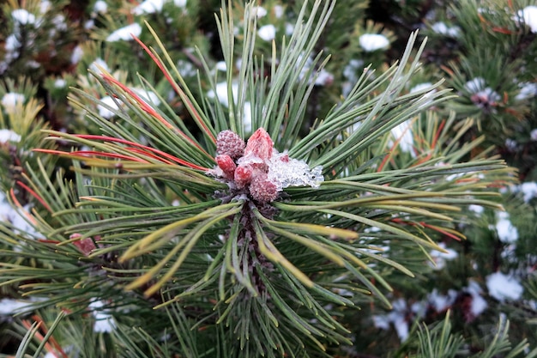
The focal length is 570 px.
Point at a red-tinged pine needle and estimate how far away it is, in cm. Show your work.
Position in the image: (145, 148)
Edges: (75, 136), (207, 168)
Size in pixels = √((207 − 75)² + (168 − 136)²) = 136 px
Real size ≈ 3.9 cm
Depth = focal length × real size / size in pixels = 570 × 3.9 / 136 = 16.3 cm
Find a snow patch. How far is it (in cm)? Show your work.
Position in the image: (404, 136)
Edges: (400, 124), (413, 157)
Size in pixels = √((413 − 400)² + (157 − 124)²) = 35 px
Real size ≈ 1.8 cm
Depth = focal length × real size / size in pixels = 570 × 1.8 / 35 = 29.3 cm
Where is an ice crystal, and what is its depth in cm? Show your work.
Position in the image: (292, 172)
Edges: (268, 166), (323, 179)
Size in pixels = √((323 − 268)² + (179 − 166)²) = 57 px
Real size ≈ 1.7 cm
Depth = focal length × real size / size in pixels = 570 × 1.7 / 57 = 17.0 cm
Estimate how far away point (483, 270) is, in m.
0.30
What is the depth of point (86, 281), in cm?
20.0
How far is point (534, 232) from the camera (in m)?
0.27
